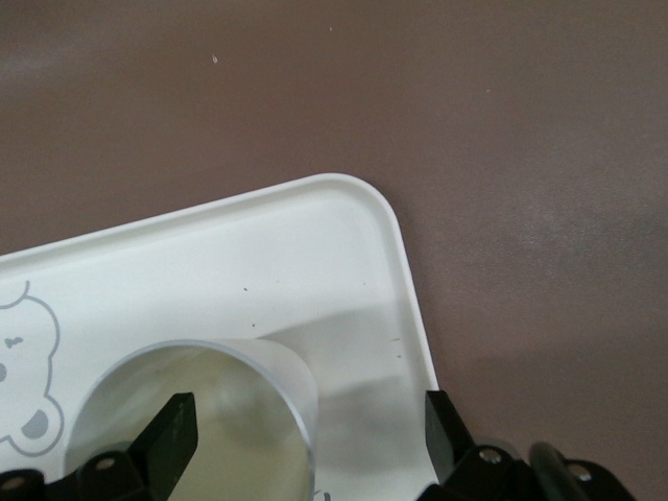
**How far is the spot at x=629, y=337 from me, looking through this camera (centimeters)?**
Approx. 18.8 centimeters

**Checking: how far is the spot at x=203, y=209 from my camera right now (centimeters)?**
Approx. 20.4 centimeters

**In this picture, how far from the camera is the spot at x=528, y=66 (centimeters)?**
Approx. 20.4 centimeters

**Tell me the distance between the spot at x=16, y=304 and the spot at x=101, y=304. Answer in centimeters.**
Approx. 4.9 centimeters

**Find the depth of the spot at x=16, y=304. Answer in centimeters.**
Approx. 21.6 centimeters

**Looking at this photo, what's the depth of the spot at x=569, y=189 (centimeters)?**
Approx. 19.7 centimeters

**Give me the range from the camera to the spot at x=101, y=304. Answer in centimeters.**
Approx. 21.1 centimeters

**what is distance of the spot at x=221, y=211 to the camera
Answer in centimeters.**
Approx. 20.6 centimeters

